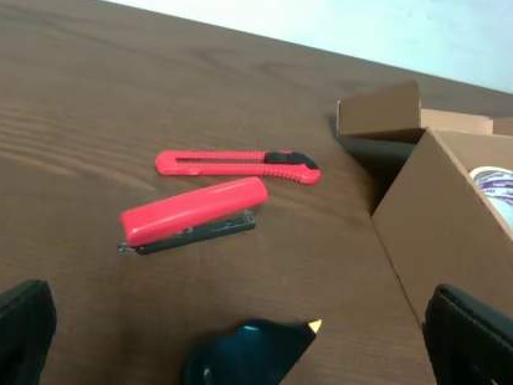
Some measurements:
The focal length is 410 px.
Tool tip moves 20 centimeters along its heading. Still short of the red stapler at column 175, row 222 afterwards? Answer yes or no.
no
To get my fingers lined up with the red stapler at column 175, row 222, which way and how far do I move sideways, in centimeters? Roughly is fine.
Close to 4 centimeters to the left.
Quick sanity check: is the red cutter at column 286, row 165 closer than 40 centimeters to the end effector tips? Answer yes or no.
yes
